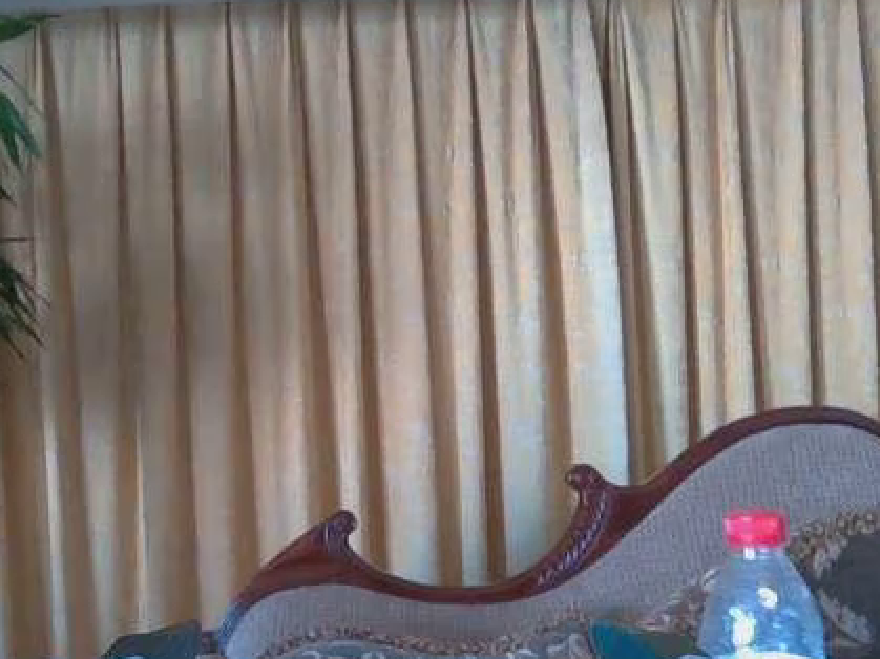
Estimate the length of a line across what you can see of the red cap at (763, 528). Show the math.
True size ~ 3.5 cm
Edge pixels: (725, 528), (786, 528)
Size in the image = 786 - 725 = 61 px
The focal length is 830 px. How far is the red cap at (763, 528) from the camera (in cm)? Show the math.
Distance from the camera = focal length * true size / size in the image = 830 * 3.5 / 61 = 47.6 cm
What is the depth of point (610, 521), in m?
1.891
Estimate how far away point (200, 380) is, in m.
2.411
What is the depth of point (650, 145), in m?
2.404
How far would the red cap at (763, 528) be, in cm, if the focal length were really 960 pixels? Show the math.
Distance from the camera = focal length * true size / size in the image = 960 * 3.5 / 61 = 55.1 cm
